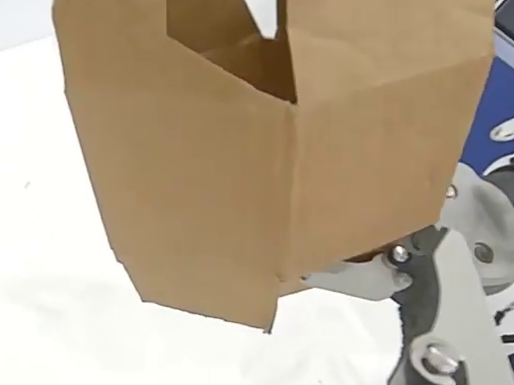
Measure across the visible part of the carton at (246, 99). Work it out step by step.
Real span ≈ 15.2 cm
Edge pixels: (70, 110), (483, 86)
Apparent span = √((483 − 70)² + (110 − 86)²) = 414 px
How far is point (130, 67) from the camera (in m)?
0.16
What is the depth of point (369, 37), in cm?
15.8
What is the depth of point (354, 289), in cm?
25.1
